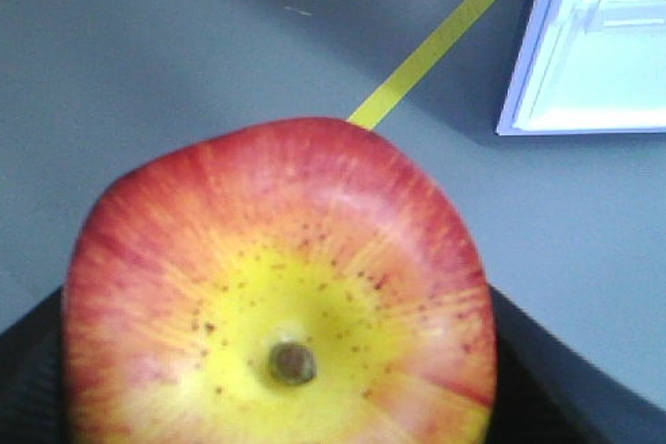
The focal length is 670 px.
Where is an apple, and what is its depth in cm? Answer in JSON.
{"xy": [279, 324], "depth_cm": 9.8}
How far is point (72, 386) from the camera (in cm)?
9.4
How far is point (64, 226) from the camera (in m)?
1.316
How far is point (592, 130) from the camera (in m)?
1.184
